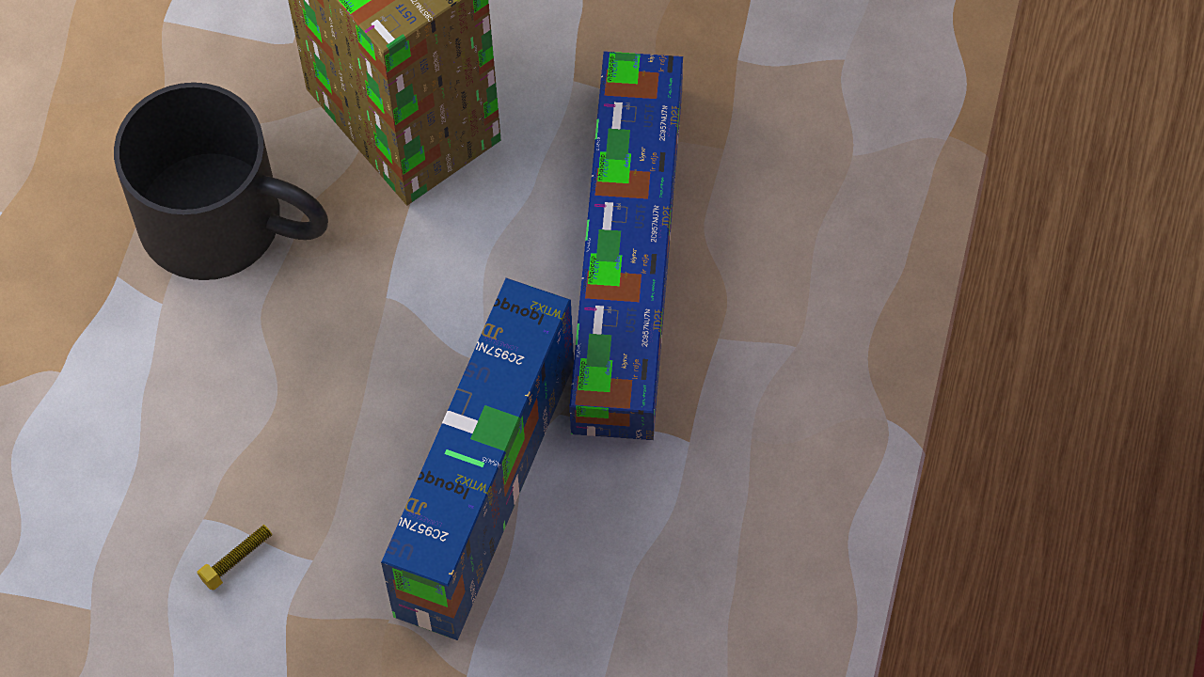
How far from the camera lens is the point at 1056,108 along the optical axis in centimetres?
240.1

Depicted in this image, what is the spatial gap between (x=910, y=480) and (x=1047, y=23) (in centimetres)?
91.1

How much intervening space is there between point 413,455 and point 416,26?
0.782ft

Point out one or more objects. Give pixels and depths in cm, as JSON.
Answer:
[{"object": "box", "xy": [626, 247], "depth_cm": 162.6}]

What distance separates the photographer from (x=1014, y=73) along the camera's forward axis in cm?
241.4

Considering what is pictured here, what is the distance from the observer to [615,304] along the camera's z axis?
1612 millimetres

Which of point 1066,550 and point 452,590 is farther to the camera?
point 1066,550

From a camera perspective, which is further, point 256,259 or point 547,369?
point 256,259

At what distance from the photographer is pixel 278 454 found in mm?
1619

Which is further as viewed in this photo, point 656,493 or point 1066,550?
point 1066,550

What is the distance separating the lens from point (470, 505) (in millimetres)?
1515

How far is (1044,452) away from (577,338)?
762 millimetres

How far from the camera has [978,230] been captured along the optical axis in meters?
2.36

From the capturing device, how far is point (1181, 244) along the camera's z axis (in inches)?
92.46

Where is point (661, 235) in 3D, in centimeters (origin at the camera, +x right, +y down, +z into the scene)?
(3.2, -5.6, 162.9)

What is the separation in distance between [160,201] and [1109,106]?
0.98 metres

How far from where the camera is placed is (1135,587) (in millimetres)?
2230

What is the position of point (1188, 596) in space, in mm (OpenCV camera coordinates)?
(435, 191, 2226)
